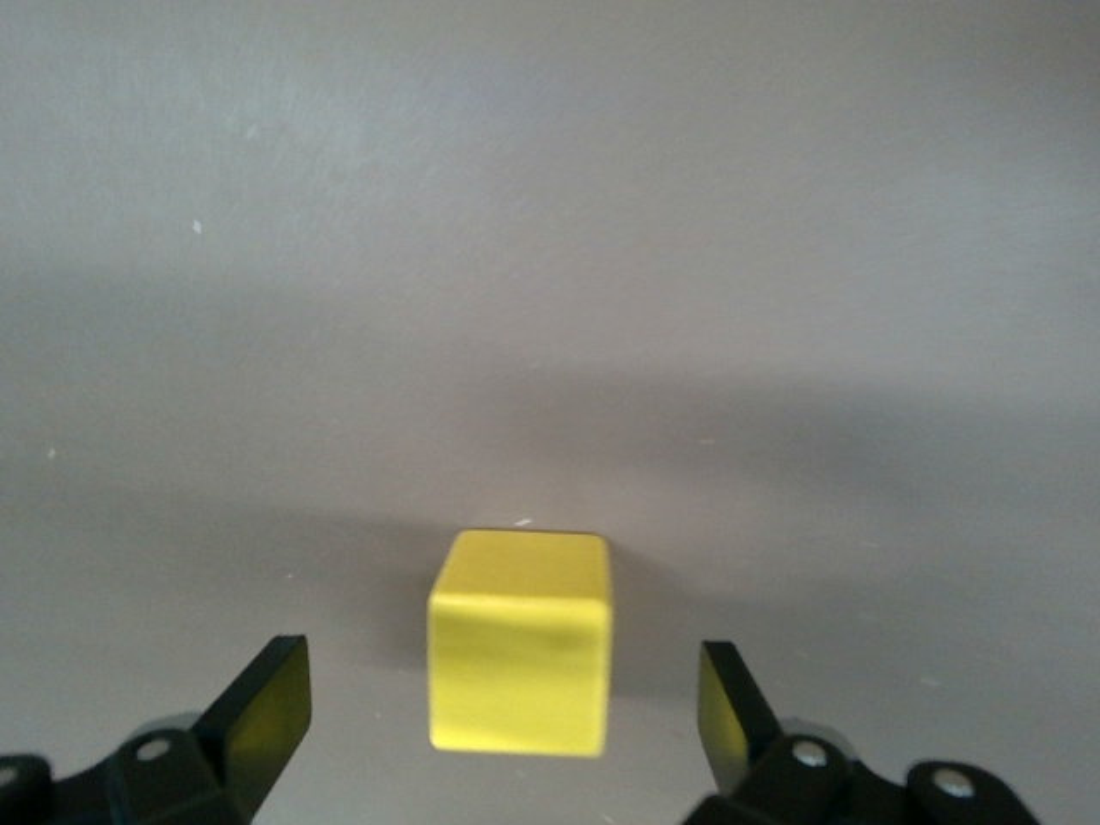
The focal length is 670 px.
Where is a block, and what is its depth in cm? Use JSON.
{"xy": [523, 640], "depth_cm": 18.0}
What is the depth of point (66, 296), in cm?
21.3
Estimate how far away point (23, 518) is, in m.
0.231
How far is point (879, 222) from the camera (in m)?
0.201
